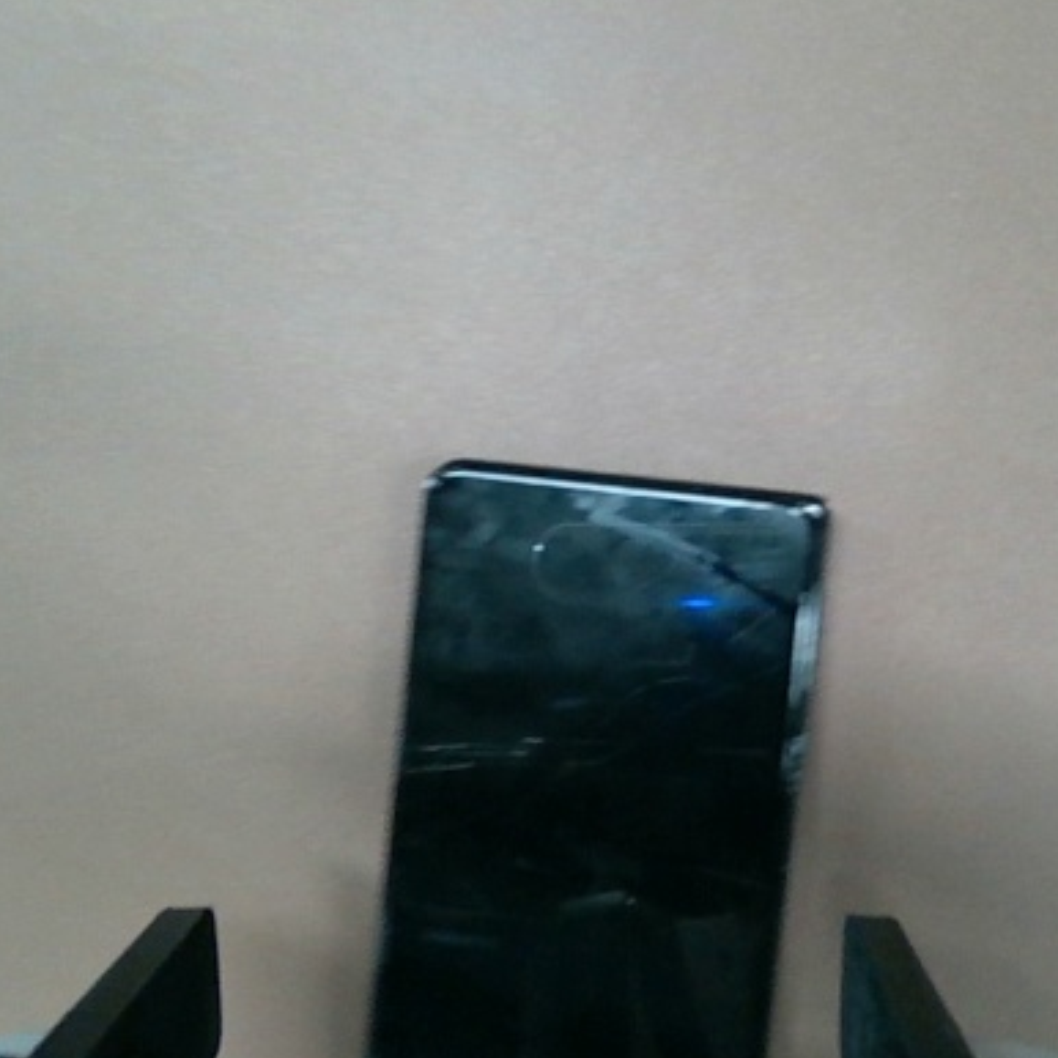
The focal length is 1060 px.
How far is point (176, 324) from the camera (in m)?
0.203
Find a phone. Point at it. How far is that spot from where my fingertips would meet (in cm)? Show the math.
Where the fingertips would meet: pixel (540, 941), depth ≈ 16.4 cm
Phone: pixel (612, 659), depth ≈ 18.7 cm
Forward = object depth − fingertip depth = 18.7 − 16.4 = 2.3 cm
Right of the fingertips ≈ 1.1 cm
Down from the fingertips ≈ -4.1 cm
Total distance = √(forward² + right² + down²) = √(2.3² + 1.1² + (-4.1)²) = 4.8 cm
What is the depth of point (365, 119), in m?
0.198
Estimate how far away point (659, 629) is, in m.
0.186
